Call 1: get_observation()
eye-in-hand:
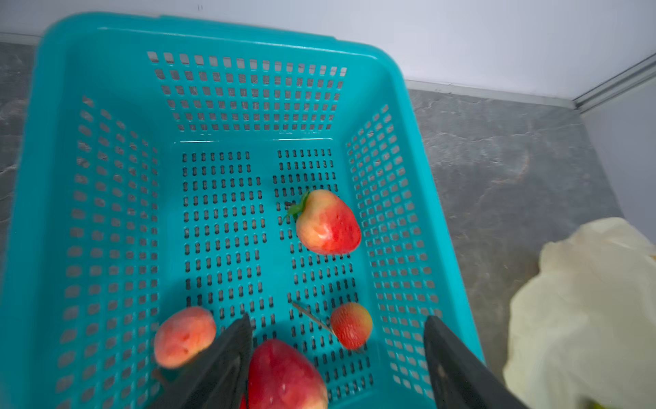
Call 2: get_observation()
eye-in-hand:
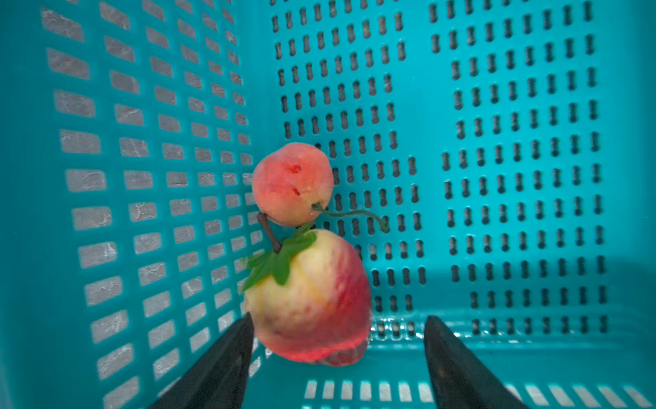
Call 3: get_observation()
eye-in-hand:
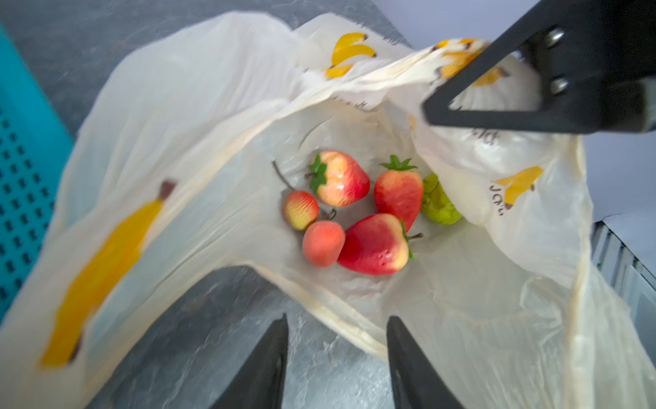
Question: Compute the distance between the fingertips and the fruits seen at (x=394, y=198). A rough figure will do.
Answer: 18 cm.

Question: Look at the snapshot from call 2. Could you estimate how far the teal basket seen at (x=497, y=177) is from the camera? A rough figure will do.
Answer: 13 cm.

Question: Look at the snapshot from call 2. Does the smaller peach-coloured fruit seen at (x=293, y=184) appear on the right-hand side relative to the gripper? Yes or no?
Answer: No.

